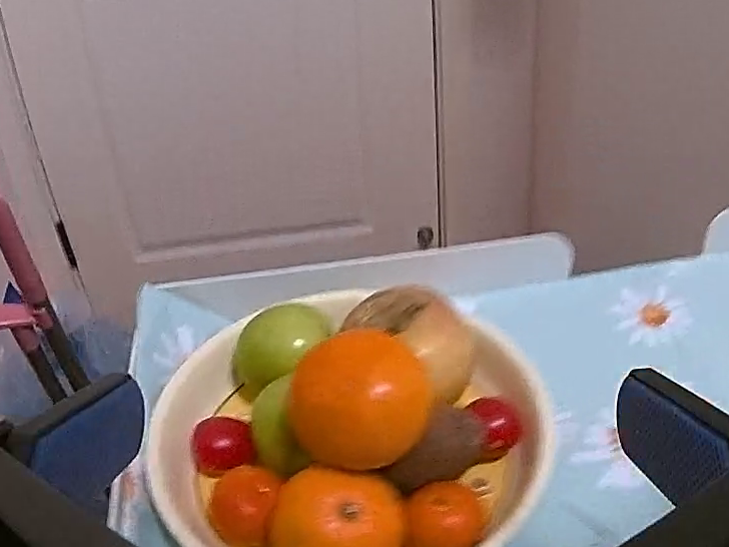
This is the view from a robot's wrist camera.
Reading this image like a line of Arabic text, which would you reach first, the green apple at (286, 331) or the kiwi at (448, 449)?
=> The kiwi.
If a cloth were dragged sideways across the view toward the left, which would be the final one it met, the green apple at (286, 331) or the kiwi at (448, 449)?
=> The green apple.
